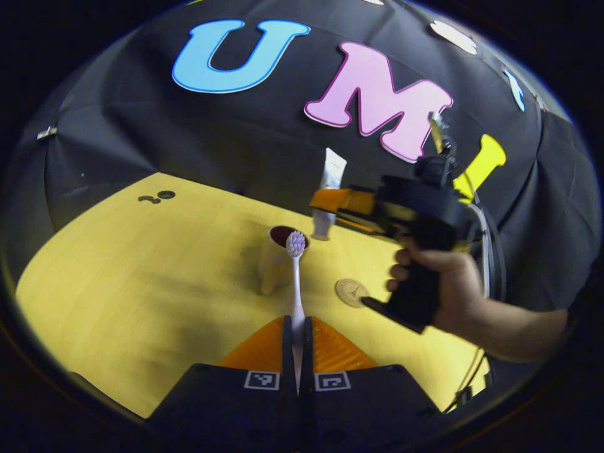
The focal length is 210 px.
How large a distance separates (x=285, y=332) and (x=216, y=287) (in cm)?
23.4

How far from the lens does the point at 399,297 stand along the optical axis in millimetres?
161

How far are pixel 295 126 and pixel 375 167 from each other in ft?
0.806

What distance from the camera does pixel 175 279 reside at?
10.79 inches

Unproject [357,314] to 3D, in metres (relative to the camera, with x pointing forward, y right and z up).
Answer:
(0.348, 0.108, -0.195)

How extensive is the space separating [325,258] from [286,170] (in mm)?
287

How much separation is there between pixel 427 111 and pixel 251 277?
0.632 metres

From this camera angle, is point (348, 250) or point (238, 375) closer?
point (238, 375)

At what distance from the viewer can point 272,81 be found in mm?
353

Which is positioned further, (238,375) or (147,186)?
(147,186)

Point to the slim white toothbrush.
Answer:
[295, 277]

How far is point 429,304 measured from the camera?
5.48 inches

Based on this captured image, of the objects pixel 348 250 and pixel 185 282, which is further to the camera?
pixel 348 250

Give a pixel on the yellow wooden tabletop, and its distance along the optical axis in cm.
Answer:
(150, 277), 25.2 cm

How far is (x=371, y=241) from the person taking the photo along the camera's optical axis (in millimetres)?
652

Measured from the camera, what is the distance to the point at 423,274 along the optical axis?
0.497ft

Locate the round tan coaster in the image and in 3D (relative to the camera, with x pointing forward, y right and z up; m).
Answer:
[352, 292], at (0.398, 0.108, -0.159)

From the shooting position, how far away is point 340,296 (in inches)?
14.87

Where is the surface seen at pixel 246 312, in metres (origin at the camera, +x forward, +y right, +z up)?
(0.279, -0.087, -0.151)

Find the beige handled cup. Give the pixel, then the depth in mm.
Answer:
[279,251], 287 mm

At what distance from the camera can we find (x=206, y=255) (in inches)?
13.87
